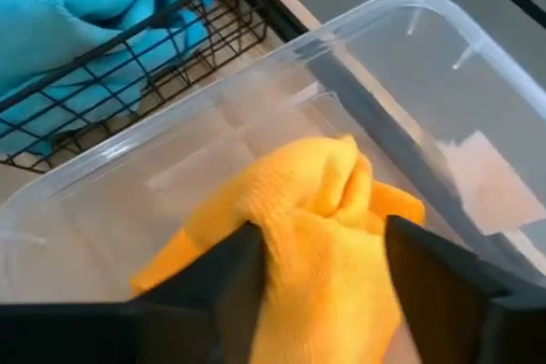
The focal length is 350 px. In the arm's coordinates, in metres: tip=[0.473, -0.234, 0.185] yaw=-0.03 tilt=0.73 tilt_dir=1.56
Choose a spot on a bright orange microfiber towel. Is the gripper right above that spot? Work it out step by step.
Bright orange microfiber towel: pixel (302, 229)
Going straight down, the gripper lands at: (329, 236)
Gap right in the image: about -0.009 m
Gap up in the image: about 0.002 m
Image right, in the arm's axes = (cos(yaw), sin(yaw)) = (cos(-0.03), sin(-0.03)) = (1.000, -0.030)
Image up, in the arm's axes = (-sin(yaw), cos(yaw)) = (0.030, 1.000)
Move = gap right * image right + gap up * image up = -0.009 * (1.000, -0.030) + 0.002 * (0.030, 1.000) = (-0.009, 0.002) m
New position = tip + move = (0.473, -0.234) + (-0.009, 0.002) = (0.464, -0.232) m
Distance to move = sqrt((-0.009)^2 + 0.002^2) = 0.009 m
Lined up (within 0.02 m)? 0.009 < 0.02, so yes
